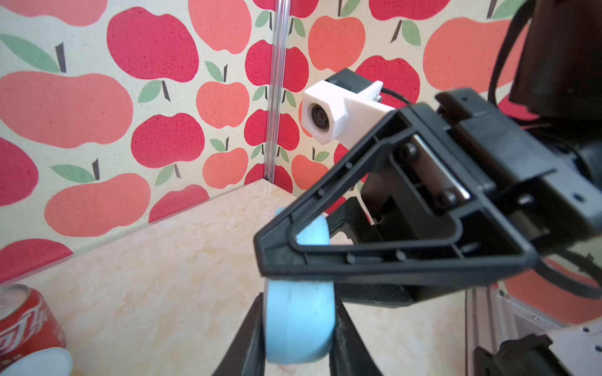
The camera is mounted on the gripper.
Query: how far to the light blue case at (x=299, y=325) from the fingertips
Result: 22mm.
